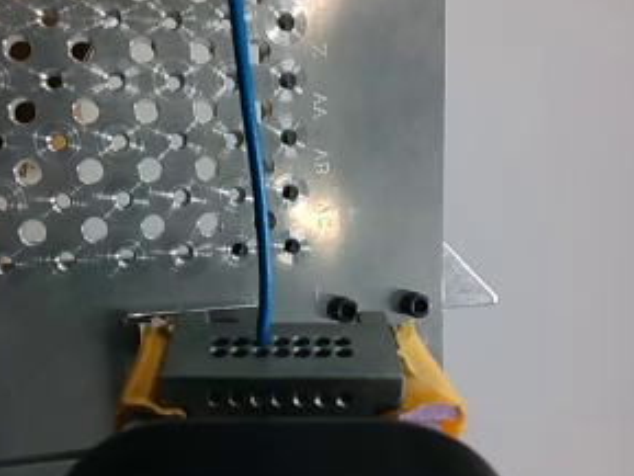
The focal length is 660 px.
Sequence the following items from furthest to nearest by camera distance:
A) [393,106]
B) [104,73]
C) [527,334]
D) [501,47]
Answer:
1. [527,334]
2. [501,47]
3. [393,106]
4. [104,73]

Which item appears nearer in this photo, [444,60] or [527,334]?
[444,60]

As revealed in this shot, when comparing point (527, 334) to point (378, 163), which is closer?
point (378, 163)

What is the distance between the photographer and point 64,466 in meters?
0.227

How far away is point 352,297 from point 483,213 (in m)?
0.078

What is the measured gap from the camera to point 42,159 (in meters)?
0.216

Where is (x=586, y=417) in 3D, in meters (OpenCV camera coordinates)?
(0.130, 0.087, 0.330)

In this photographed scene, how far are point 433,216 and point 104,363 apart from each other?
0.444ft

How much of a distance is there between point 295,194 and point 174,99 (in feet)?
0.179

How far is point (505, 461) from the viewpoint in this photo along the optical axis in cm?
31.9

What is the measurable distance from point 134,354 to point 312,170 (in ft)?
0.305

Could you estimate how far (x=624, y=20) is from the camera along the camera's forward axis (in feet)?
0.996

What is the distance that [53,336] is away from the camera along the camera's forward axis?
222 mm

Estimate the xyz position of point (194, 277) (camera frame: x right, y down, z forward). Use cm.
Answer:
(-4.4, 1.4, 23.5)

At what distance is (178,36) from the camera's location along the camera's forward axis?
22.6 centimetres

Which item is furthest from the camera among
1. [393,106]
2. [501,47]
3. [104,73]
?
[501,47]

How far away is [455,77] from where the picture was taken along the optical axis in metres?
0.283

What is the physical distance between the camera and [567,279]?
31.3 centimetres

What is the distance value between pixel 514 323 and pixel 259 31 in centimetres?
17.2

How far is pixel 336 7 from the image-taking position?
242 mm

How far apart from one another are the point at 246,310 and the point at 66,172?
0.256ft

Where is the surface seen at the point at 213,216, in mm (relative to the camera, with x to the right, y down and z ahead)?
(-37, -8, 235)

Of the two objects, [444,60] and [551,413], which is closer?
[444,60]
